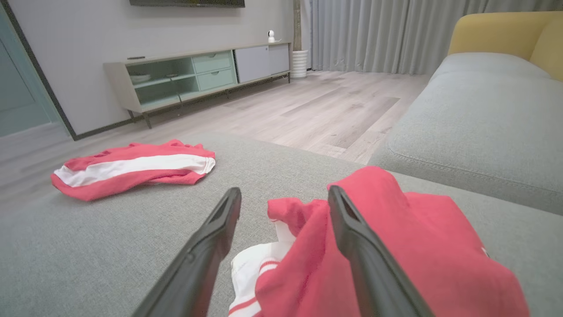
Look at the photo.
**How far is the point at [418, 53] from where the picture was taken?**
It's roughly 280.3 cm from the lens.

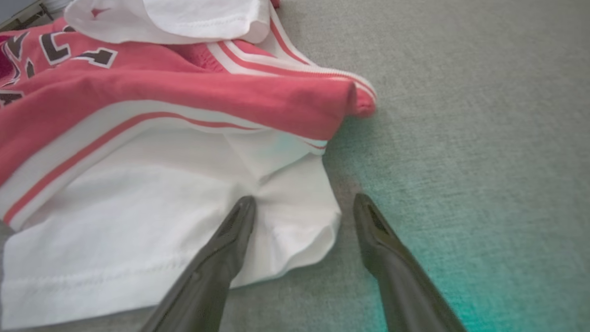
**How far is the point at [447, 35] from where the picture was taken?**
It's roughly 15.5 cm from the lens.

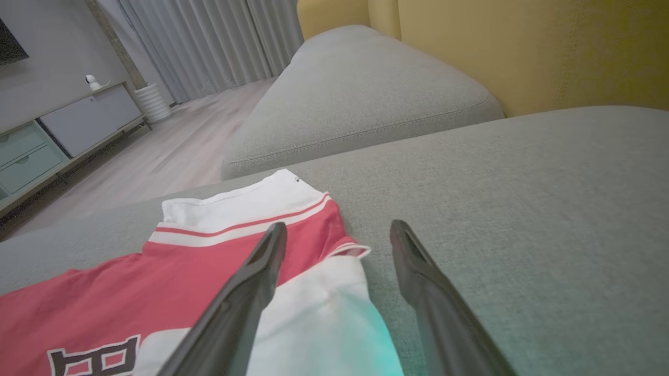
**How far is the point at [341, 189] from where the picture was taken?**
It's roughly 23.7 cm from the lens.

